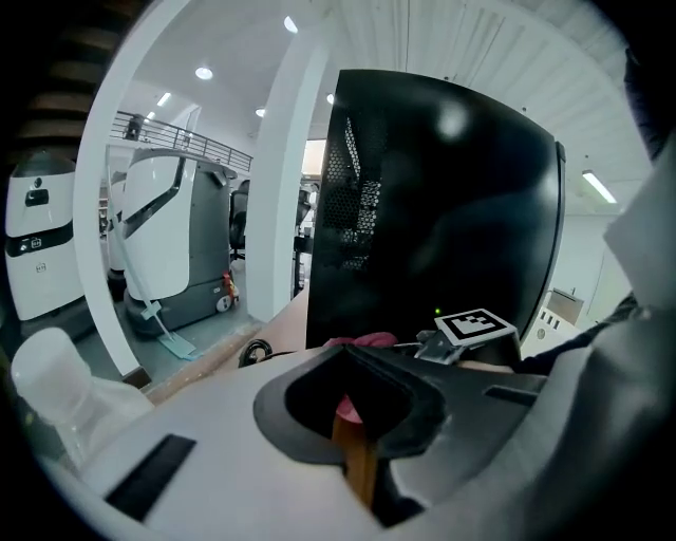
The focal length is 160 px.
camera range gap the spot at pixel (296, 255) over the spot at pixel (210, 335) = 29 in
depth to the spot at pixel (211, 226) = 34 in
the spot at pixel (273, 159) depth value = 31 in
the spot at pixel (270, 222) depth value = 34 in
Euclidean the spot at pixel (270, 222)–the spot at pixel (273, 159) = 15 in
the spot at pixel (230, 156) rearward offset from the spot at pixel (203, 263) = 161 in
